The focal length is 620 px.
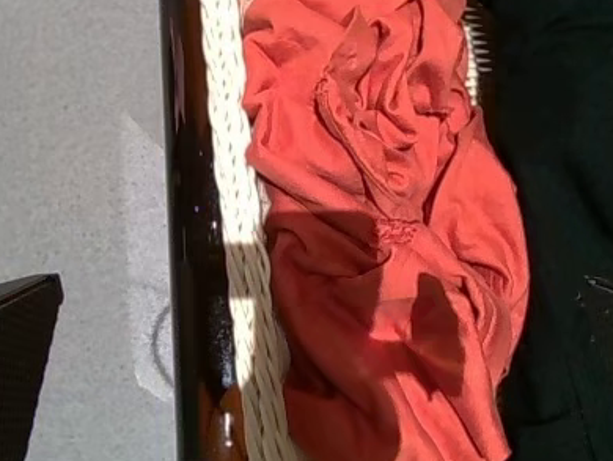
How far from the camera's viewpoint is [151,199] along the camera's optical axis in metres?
0.63

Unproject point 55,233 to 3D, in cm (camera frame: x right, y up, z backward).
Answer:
(-25.8, -0.3, -61.5)

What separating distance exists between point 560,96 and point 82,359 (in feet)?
1.68

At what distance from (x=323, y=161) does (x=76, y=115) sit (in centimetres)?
46.7

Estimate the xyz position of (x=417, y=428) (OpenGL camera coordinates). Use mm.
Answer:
(45, -82, -259)

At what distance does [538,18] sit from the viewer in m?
0.27

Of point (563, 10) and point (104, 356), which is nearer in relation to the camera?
point (563, 10)

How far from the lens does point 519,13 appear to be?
281 mm

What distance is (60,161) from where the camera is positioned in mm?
627

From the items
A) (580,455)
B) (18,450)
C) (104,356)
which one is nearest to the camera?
(18,450)

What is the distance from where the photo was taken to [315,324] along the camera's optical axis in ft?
0.85

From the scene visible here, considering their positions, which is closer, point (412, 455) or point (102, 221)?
point (412, 455)

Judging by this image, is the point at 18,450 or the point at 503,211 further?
the point at 503,211

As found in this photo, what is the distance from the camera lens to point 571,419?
26.1 cm

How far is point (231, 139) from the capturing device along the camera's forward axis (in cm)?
25.2

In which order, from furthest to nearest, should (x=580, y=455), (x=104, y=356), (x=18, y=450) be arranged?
(x=104, y=356), (x=580, y=455), (x=18, y=450)

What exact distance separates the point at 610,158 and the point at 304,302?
0.14m

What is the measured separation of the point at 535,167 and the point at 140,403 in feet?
1.55

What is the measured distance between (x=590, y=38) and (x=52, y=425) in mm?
574

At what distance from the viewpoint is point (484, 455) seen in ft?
0.87

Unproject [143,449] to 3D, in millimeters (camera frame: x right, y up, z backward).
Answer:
(-164, -220, -606)

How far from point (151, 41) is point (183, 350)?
44.3cm

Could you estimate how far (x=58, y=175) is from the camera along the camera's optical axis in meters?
0.62
